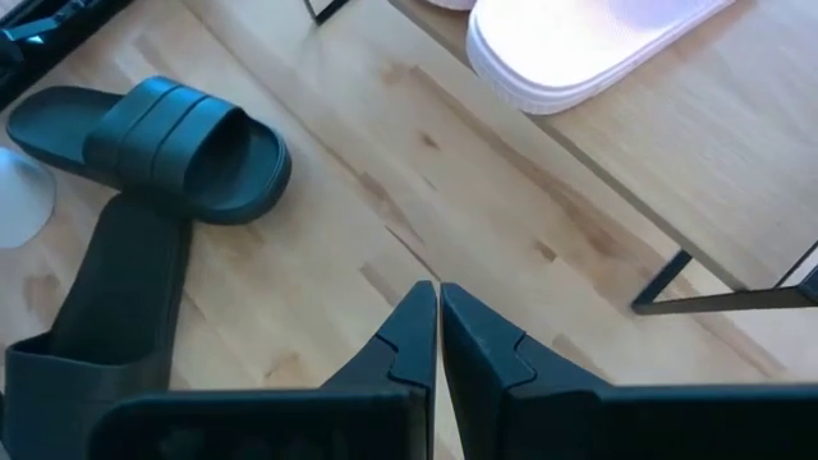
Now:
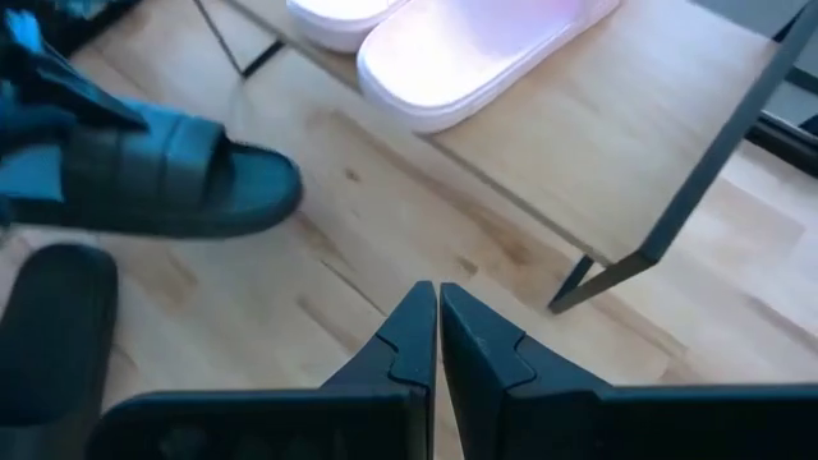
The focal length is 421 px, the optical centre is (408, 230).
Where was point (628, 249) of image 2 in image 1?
[773, 278]
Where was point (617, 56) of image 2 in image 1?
[786, 31]
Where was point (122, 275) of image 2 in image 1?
[195, 226]
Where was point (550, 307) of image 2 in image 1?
[633, 307]
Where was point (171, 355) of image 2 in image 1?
[237, 311]
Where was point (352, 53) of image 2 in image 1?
[460, 11]
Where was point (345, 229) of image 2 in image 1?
[417, 199]
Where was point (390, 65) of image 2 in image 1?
[508, 31]
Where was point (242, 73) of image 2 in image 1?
[315, 18]
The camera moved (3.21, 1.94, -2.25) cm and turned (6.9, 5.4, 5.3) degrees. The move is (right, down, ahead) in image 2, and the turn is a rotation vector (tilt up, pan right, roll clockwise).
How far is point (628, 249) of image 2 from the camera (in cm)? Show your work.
In image 1: (773, 278)
Lens distortion: small
Without the rotation = (773, 278) rotated by (-6.9, -5.4, -5.3) degrees = (718, 294)
Disparity in x = 718 - 628 = 90 px
Pixels from centre = 718 - 408 = 310 px
Depth = (focal length * move right - pixels from centre * move ahead) / disparity = (421 * 3.21 - 310 * (-2.25)) / 90 = (1351.41 - (-697.5)) / 90 = 2048.91 / 90 = 22.8 cm
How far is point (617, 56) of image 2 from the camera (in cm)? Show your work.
In image 1: (786, 31)
Lens distortion: small
Without the rotation = (786, 31) rotated by (-6.9, -5.4, -5.3) degrees = (689, 74)
Disparity in x = 689 - 617 = 72 px
Pixels from centre = 689 - 408 = 281 px
Depth = (focal length * move right - pixels from centre * move ahead) / disparity = (421 * 3.21 - 281 * (-2.25)) / 72 = (1351.41 - (-632.25)) / 72 = 1983.66 / 72 = 27.6 cm
